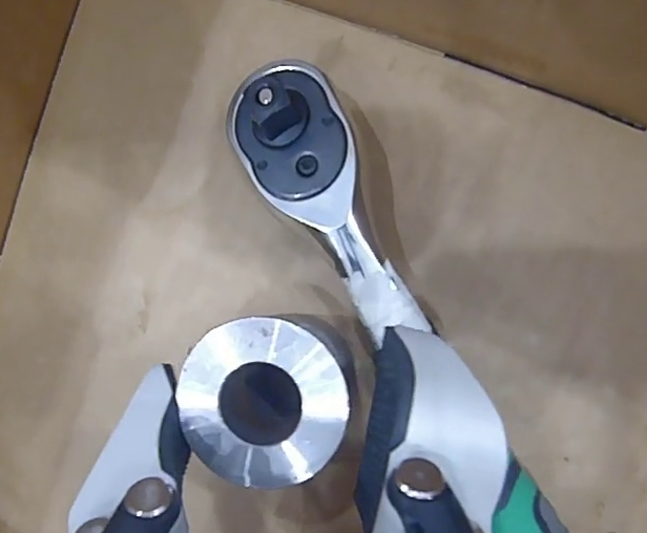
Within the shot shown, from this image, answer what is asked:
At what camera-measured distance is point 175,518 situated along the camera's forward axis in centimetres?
8.0

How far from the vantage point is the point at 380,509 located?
0.083 metres

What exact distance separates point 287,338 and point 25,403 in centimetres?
11.7

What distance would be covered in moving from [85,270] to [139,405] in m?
0.077

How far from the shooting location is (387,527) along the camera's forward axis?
8.0 centimetres

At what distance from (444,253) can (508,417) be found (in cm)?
5.1

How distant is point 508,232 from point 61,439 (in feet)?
0.516

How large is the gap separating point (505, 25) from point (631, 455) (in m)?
0.120

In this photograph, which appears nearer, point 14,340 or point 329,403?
point 329,403

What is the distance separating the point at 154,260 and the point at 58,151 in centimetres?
4.9

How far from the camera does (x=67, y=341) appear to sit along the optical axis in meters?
0.164

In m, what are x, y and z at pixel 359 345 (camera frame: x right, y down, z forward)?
(0.010, 0.025, 0.150)

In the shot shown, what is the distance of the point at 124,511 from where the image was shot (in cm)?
7.9

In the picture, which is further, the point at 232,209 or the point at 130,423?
the point at 232,209

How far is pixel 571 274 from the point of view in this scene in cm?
14.4

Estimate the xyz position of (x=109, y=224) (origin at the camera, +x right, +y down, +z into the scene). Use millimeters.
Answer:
(-69, -12, 164)

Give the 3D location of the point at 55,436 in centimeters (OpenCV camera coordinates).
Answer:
(-9.2, 5.9, 16.2)

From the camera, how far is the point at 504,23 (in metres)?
0.131

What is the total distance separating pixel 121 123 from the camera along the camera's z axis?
0.165 m

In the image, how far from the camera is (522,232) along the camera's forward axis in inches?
5.76
